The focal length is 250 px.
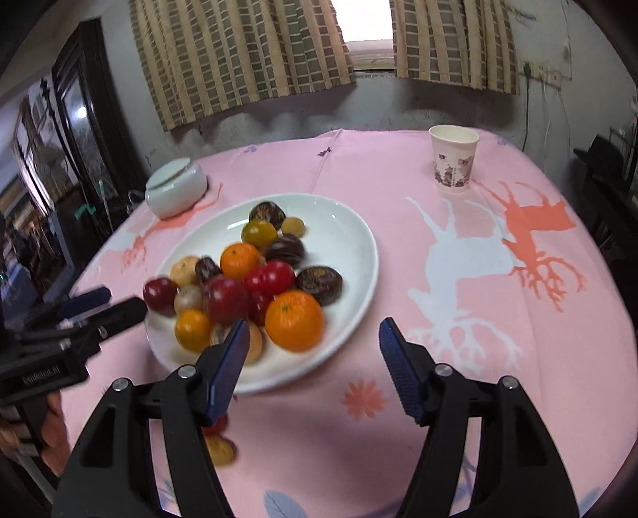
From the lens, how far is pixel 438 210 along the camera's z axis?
0.281 m

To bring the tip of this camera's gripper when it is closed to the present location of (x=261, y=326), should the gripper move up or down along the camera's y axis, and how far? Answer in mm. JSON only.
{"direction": "down", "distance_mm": 21}

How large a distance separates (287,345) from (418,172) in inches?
12.75

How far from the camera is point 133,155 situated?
1.122 metres

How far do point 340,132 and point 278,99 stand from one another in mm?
537

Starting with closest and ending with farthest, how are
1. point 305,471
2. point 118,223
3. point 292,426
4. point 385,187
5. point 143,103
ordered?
point 305,471, point 292,426, point 385,187, point 143,103, point 118,223

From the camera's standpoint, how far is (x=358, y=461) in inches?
5.02

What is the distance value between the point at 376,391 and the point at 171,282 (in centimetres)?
22.2

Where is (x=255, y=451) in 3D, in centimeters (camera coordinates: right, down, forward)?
(-4.7, 14.8, 14.3)

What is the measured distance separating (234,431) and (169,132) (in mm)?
1396

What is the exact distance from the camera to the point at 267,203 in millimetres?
308

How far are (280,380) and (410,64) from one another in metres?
0.896

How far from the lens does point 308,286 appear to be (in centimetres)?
20.9

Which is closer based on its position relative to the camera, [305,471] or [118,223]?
[305,471]

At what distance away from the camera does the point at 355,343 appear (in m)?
0.195

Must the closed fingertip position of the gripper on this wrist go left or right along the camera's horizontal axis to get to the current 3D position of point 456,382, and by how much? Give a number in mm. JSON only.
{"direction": "right", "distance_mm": 46}

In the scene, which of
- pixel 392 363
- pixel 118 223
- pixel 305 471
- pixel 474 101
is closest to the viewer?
pixel 392 363

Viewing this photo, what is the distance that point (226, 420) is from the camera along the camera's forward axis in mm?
163

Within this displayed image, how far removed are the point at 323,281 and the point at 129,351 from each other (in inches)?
10.08

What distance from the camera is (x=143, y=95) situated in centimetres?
85.0

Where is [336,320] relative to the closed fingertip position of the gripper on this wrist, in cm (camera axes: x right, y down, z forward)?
(1.7, 1.5, 7.4)

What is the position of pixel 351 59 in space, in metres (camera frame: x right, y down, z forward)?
(0.134, -0.746, 0.679)

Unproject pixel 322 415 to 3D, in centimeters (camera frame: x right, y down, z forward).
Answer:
(0.5, 11.7, 15.8)

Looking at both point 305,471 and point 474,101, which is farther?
point 474,101

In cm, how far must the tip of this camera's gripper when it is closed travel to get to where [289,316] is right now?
4.6

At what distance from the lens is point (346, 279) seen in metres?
0.234

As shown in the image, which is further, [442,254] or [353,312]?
[442,254]
